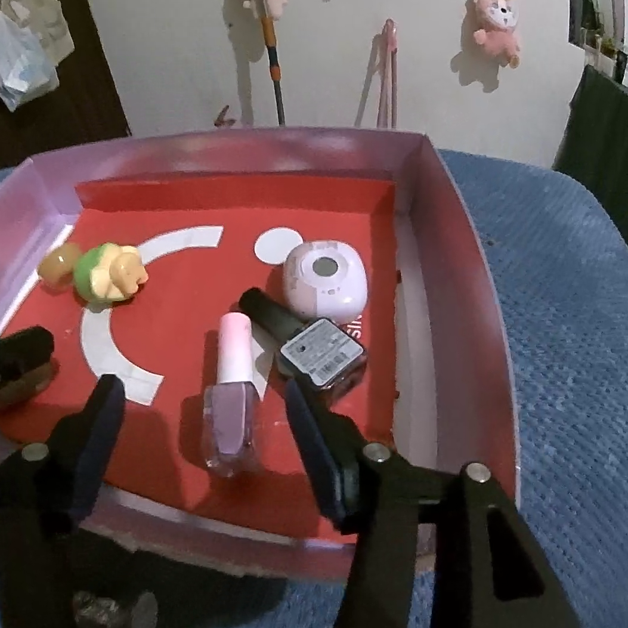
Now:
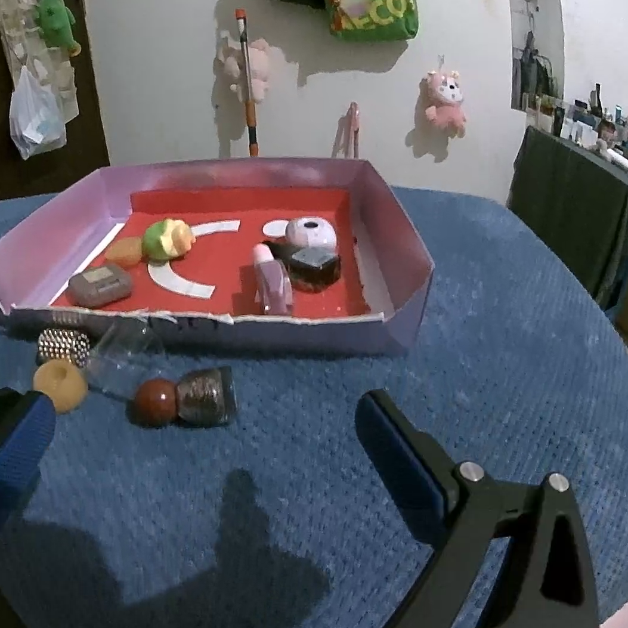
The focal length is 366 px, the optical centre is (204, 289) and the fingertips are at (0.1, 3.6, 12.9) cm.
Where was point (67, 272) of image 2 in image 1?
[5, 304]
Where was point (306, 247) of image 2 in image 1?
[312, 318]
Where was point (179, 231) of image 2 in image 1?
[118, 265]
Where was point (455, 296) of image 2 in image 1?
[533, 408]
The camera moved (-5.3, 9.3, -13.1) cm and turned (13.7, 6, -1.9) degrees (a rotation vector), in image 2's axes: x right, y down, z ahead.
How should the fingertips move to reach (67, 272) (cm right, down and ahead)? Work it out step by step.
Match in image 1: (5, 304)
Lens distortion: too large to triangulate
Depth ≈ 35.2 cm
Right of the camera ≈ -13.8 cm
Down from the camera ≈ -1.7 cm
Offset = (right, down, depth) - fingertips = (-13.8, -1.7, 35.2) - (0.1, 3.6, 12.9) = (-13.9, -5.3, 22.3) cm
Between the fingers? no
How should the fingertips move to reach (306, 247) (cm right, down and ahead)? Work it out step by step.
Match in image 1: (312, 318)
Lens distortion: small
With the camera's turn undone = (312, 318) rotated by (-13.7, -6, 1.9) degrees = (273, 411)
Shift in y = 411 - 247 = 164 px
Pixels from centre = 411 - 289 = 122 px
Depth = (focal length × move down - pixels from centre × move ahead) / shift = (366 × 9.3 - 122 × (-13.1)) / 164 = (3403.8 - (-1598.2)) / 164 = 5002 / 164 = 30.5 cm
Right of the camera ≈ 8.8 cm
Down from the camera ≈ -3.6 cm
Offset = (right, down, depth) - fingertips = (8.8, -3.6, 30.5) - (0.1, 3.6, 12.9) = (8.7, -7.2, 17.6) cm
Between the fingers? no
